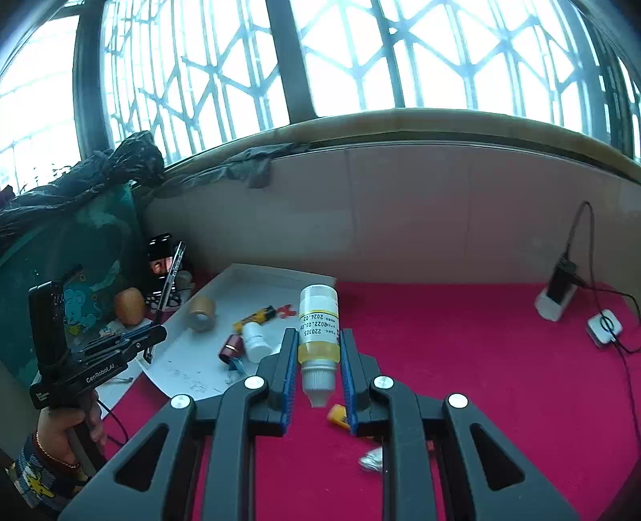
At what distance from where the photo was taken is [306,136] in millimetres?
379

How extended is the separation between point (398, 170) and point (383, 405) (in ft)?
1.132

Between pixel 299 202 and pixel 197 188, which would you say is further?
pixel 197 188

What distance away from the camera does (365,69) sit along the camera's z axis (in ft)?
1.360

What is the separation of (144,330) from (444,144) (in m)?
0.459

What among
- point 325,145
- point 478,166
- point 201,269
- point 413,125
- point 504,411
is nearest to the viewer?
point 504,411

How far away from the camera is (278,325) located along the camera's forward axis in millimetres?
394

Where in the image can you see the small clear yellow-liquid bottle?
(319, 324)

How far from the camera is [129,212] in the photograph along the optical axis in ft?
1.601

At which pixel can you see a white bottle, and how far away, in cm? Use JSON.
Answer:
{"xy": [254, 342], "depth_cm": 32.1}

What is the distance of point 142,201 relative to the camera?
52.3cm

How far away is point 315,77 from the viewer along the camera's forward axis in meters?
0.452

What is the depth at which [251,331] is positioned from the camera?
340 mm

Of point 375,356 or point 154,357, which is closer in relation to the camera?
point 375,356

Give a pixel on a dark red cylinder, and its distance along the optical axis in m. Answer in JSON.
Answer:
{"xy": [230, 348], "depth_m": 0.327}

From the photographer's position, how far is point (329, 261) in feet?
1.510

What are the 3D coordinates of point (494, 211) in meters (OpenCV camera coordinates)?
(0.282, -0.093, 0.315)

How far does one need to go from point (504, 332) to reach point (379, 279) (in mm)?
245

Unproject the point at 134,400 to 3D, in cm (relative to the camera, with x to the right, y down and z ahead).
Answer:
(-29.9, 21.2, 27.3)

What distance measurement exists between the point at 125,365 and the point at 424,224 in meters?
0.436
